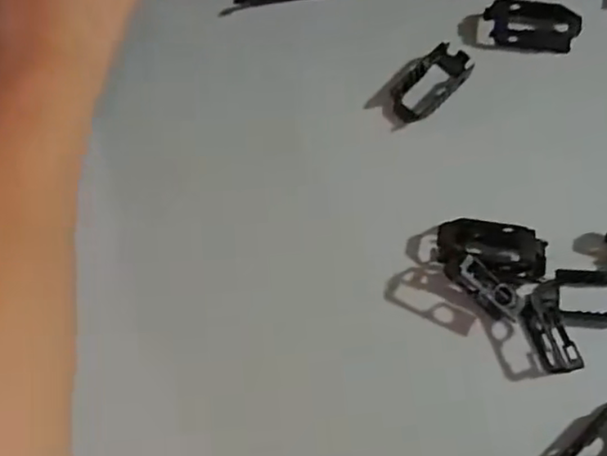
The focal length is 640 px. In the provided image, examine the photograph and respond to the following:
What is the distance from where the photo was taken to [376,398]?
1.073ft

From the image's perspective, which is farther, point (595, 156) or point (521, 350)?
point (595, 156)

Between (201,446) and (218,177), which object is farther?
(218,177)

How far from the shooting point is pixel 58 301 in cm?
24.6

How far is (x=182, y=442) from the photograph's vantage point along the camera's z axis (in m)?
0.312

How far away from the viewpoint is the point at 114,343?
1.044 ft

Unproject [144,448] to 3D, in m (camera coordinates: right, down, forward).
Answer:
(-0.078, 0.107, 0.306)

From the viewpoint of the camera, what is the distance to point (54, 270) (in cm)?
24.8

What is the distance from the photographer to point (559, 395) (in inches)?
11.38

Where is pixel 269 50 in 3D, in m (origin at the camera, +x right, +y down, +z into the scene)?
(-0.018, -0.096, 0.359)

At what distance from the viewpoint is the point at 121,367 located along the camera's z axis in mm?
316

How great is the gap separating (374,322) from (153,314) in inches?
4.56

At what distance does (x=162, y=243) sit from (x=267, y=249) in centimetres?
5.6

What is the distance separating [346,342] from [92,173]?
0.510ft

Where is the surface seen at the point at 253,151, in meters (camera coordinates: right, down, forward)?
(-0.027, -0.041, 0.353)

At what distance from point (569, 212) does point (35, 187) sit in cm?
63.1

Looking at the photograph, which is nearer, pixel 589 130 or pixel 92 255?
pixel 92 255

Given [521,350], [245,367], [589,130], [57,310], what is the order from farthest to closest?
[589,130]
[245,367]
[521,350]
[57,310]

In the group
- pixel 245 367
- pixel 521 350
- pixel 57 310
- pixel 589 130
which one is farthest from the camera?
pixel 589 130

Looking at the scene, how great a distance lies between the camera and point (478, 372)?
1.025ft

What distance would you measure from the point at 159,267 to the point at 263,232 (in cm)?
5.8

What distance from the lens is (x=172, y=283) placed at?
336mm

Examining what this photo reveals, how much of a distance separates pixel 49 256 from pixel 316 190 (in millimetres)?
152
